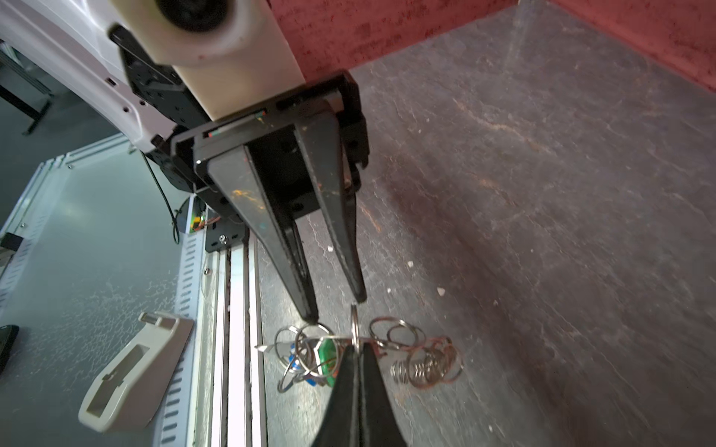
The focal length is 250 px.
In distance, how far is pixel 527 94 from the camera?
0.436 metres

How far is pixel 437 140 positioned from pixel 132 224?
1.899ft

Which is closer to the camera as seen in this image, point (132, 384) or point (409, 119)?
point (132, 384)

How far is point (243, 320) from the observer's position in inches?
13.48

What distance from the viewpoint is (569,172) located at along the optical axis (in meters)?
0.350

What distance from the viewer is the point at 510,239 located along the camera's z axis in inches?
12.64

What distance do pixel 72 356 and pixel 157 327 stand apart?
17.4cm

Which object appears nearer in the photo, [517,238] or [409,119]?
[517,238]

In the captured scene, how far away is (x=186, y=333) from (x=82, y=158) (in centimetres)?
60.9

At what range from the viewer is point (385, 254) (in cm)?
34.6

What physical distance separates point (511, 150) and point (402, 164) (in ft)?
0.545

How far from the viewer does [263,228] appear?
10.9cm

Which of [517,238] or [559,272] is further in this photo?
[517,238]

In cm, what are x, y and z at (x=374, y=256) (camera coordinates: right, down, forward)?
(2.9, 5.1, 34.8)

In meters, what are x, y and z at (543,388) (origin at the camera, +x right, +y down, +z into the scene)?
(0.185, 0.157, 0.245)

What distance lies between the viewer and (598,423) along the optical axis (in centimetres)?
22.5

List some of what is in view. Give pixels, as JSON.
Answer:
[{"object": "green tag", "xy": [327, 356]}, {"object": "keyring", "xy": [424, 364]}, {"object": "blue tag", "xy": [297, 365]}]

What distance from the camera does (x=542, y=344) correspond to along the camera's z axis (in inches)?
10.29
